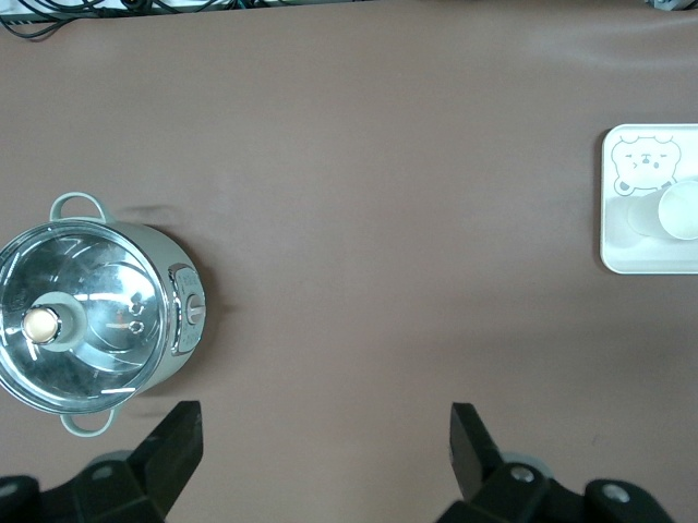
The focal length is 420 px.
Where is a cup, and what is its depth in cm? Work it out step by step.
Position in the image: (665, 213)
Edge pixels: (663, 189), (663, 236)
Size in pixels = 236 - 189 = 47 px
True size ≈ 6.4 cm
Depth = focal length × true size / size in pixels = 420 × 6.4 / 47 = 57.2 cm
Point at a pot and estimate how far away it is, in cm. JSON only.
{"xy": [103, 304], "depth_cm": 58.1}
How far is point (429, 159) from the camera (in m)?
0.635
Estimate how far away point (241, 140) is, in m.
0.640
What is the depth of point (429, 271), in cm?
63.9
